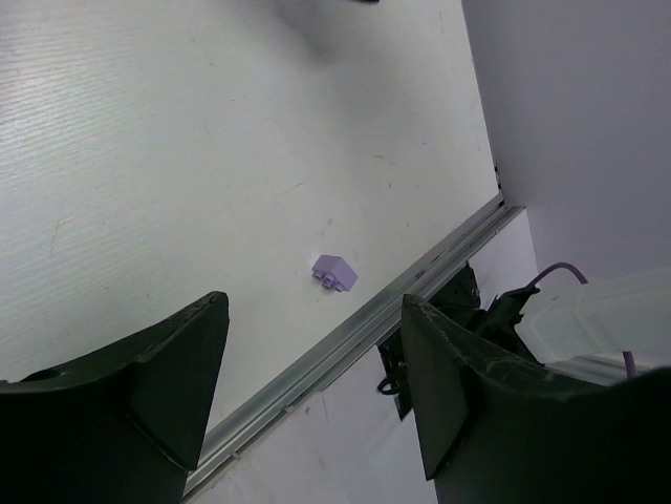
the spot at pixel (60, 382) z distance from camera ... 3 inches
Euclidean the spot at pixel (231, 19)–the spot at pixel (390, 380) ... 16 inches
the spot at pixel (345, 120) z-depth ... 17 inches
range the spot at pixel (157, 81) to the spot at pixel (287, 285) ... 8 inches
